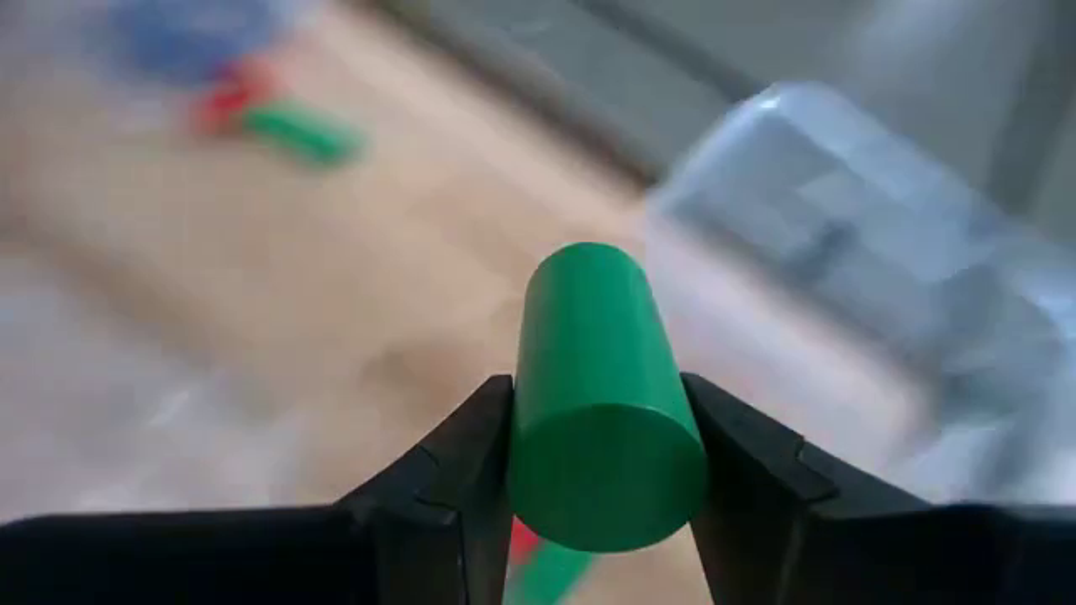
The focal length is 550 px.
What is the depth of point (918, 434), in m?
0.439
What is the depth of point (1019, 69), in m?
1.502
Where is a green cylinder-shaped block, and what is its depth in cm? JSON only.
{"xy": [607, 462], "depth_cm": 8.0}
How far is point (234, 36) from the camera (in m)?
0.483
